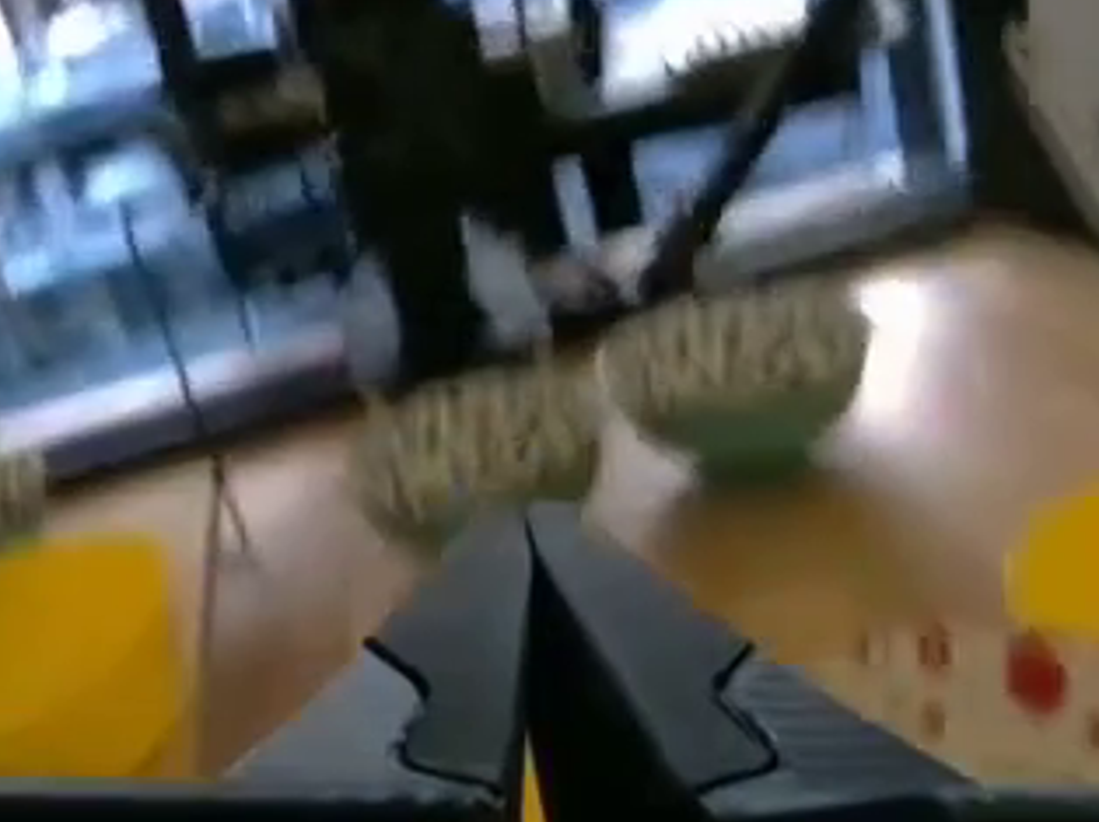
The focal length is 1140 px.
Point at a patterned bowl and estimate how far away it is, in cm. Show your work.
Pixel: (477, 445)
Endpoints: (359, 493), (597, 410)
Apparent size = √((597 - 359)² + (493 - 410)²) = 252 px
True size ≈ 11.8 cm
Depth = focal length · true size / apparent size = 1140 · 11.8 / 252 = 53.4 cm
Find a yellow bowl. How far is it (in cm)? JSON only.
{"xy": [12, 676], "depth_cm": 40.3}
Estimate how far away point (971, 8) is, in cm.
67.1
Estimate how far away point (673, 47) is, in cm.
118.6
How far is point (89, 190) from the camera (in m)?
3.112
